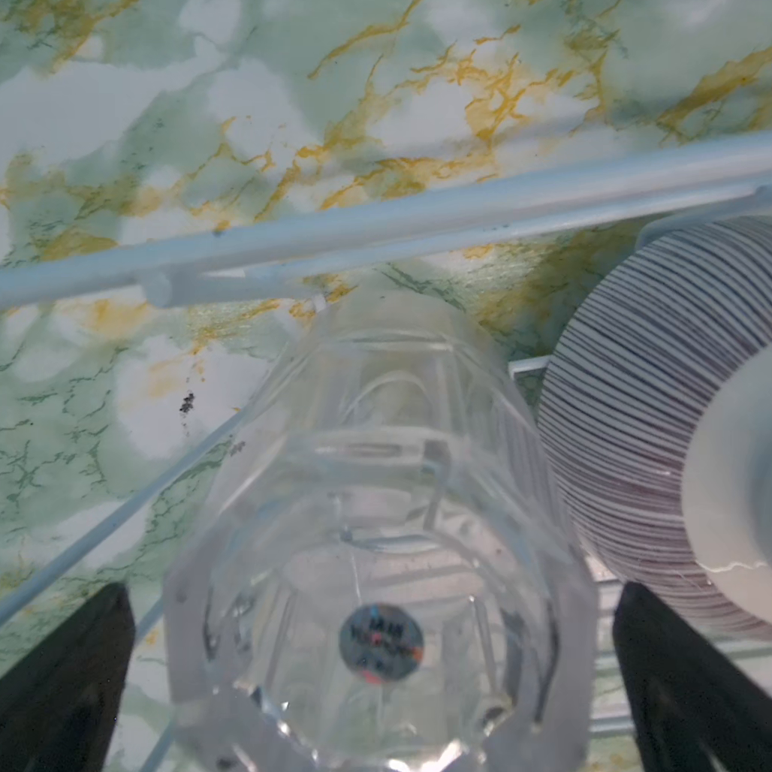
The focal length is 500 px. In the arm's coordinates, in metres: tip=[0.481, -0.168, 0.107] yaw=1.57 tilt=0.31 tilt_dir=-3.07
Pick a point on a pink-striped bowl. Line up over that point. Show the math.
Pink-striped bowl: pixel (712, 384)
Where the gripper would land: (366, 610)
Error right in the picture ≈ 0.078 m
Error up in the picture ≈ 0.033 m
Picture right, in the arm's axes = (cos(yaw), sin(yaw)) = (cos(1.57), sin(1.57)) = (0.001, 1.000)
Picture up, in the arm's axes = (-sin(yaw), cos(yaw)) = (-1.000, 0.001)
Move = error right × picture right + error up × picture up = 0.078 × (0.001, 1.000) + 0.033 × (-1.000, 0.001) = (-0.033, 0.078) m
New position = tip + move = (0.481, -0.168) + (-0.033, 0.078) = (0.448, -0.090) m
Length of the move = √((-0.033)² + 0.078²) = 0.085 m
Lined up already (within 0.02 m)? 0.085 ≥ 0.02, so no
